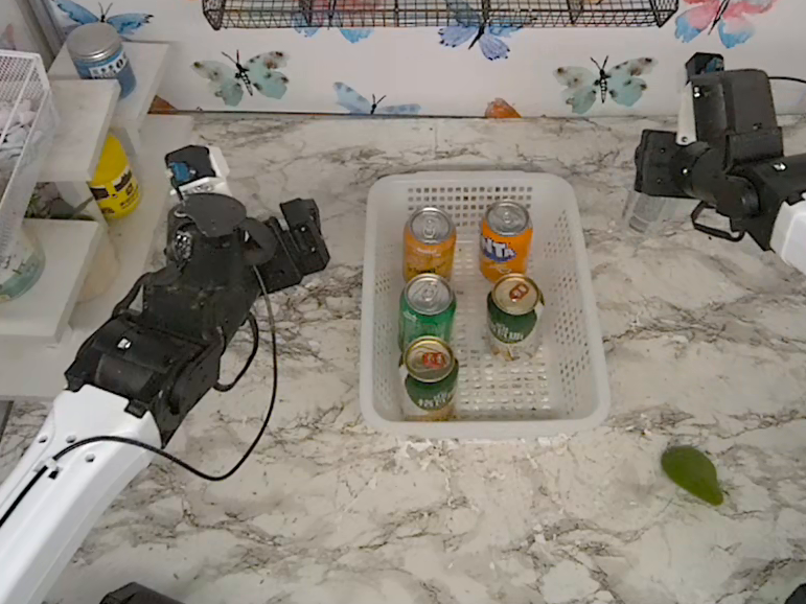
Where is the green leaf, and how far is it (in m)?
(687, 463), 0.878 m
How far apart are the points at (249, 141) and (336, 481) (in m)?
0.542
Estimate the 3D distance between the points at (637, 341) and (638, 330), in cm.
1.5
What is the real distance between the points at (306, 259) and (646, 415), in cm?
47.5
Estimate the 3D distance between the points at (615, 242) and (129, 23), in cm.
76.0
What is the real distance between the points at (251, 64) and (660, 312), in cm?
69.2
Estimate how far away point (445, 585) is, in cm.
81.1
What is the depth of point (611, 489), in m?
0.873
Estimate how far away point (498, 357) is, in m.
0.950
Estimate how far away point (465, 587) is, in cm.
80.7
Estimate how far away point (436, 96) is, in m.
1.227
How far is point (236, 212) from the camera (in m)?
0.586
